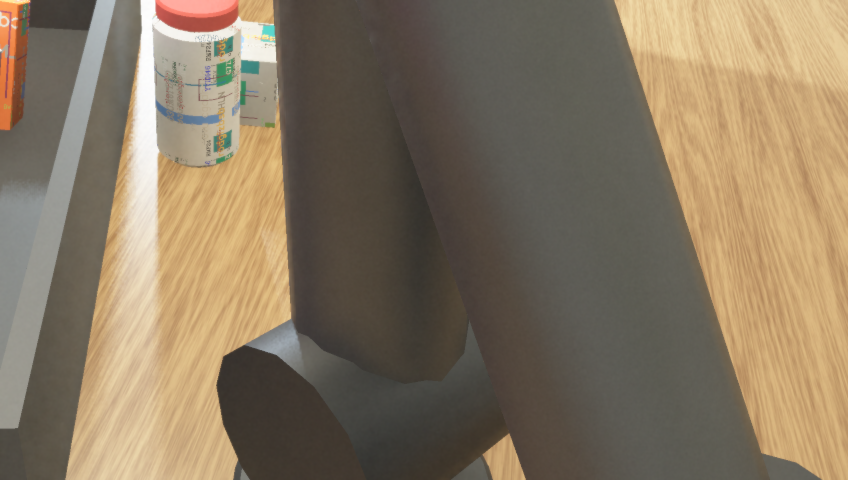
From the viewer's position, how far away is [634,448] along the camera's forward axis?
0.309 m

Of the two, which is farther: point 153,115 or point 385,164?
point 153,115

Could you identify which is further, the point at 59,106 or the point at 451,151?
the point at 59,106

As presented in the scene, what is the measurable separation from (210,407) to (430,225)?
0.868ft

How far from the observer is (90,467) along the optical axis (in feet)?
1.787

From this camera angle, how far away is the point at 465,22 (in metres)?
0.295

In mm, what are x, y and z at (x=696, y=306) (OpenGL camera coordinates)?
(88, -22, -317)

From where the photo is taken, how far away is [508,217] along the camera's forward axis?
0.303 metres

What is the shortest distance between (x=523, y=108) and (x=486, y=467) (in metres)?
0.294

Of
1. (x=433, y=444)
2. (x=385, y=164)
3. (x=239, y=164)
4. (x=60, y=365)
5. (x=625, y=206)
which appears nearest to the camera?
(x=625, y=206)

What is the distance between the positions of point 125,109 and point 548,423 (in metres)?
0.591

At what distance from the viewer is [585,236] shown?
300mm

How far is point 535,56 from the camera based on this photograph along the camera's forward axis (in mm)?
295

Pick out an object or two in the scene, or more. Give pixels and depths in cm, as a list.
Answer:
- jar [197,80]: 72.6 cm

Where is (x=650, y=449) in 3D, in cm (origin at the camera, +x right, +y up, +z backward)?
(7.1, -6.6, -30.8)

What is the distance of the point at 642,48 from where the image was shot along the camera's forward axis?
1064 mm

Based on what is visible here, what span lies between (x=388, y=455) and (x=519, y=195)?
158mm

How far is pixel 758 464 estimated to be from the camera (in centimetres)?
33.3
